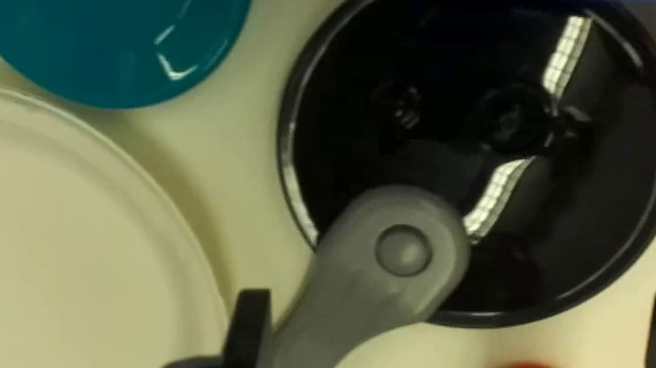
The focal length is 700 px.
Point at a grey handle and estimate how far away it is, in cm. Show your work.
Pixel: (369, 283)
Edges: (312, 256), (393, 329)
Size in pixels = √((393 - 312)² + (329 - 256)²) = 109 px
Actual size ≈ 3.6 cm
Depth = focal length · actual size / size in pixels = 700 · 3.6 / 109 = 23.1 cm
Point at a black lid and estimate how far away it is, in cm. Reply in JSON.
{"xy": [471, 132], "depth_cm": 21.2}
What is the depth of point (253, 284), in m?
0.258
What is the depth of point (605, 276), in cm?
22.2
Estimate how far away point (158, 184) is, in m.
0.248
